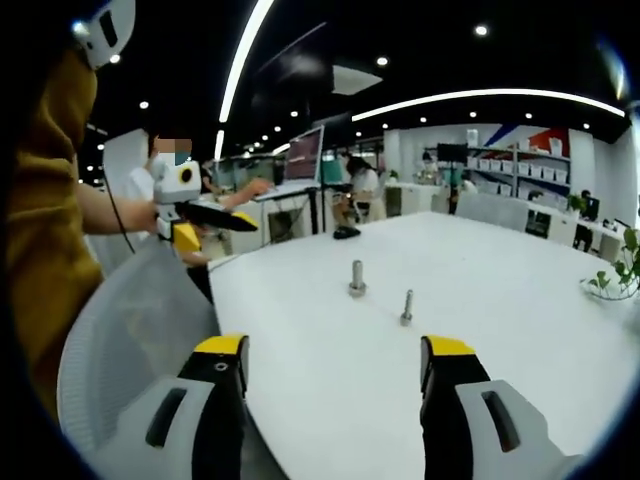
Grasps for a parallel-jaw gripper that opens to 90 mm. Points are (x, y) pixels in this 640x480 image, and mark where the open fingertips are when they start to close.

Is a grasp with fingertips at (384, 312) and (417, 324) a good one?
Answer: No

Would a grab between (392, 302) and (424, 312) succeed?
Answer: Yes

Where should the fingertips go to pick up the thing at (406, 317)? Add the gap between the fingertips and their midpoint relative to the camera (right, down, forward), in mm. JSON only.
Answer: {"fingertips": [[391, 309], [423, 306]], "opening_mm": 52, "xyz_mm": [123, 96, 297]}

